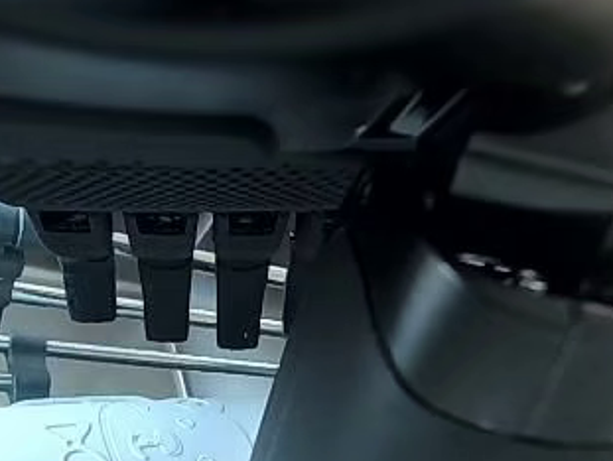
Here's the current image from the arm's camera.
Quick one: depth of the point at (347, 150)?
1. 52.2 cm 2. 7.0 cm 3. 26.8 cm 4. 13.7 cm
2
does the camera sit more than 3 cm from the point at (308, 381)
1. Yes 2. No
1
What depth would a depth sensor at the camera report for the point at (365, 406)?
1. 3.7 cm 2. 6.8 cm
2
